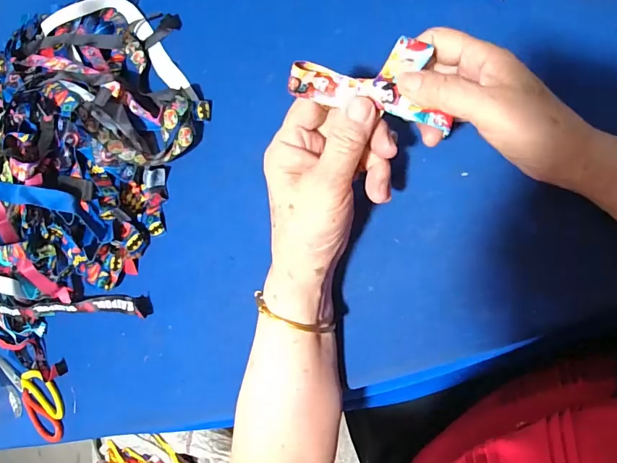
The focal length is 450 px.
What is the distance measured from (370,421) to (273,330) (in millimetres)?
211

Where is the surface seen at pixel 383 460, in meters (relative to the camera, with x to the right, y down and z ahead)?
(0.080, 0.255, 0.444)

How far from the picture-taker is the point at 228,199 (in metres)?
0.42

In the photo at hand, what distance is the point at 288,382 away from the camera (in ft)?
1.07

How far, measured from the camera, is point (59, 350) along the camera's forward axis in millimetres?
532

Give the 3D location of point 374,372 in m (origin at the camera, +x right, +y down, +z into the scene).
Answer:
(0.056, 0.121, 0.367)

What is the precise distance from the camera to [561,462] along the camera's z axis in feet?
0.68

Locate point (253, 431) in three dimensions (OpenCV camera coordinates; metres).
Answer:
(-0.048, 0.161, 0.334)

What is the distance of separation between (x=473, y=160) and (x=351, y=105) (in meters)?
0.12

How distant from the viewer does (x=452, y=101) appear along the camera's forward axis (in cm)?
24.3

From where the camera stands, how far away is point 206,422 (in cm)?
43.8

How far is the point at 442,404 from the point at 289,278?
233 mm

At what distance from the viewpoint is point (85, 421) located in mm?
518

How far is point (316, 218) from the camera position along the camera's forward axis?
28.6 cm

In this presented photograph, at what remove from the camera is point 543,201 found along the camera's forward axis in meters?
0.29

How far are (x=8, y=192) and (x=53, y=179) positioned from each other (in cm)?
5.5
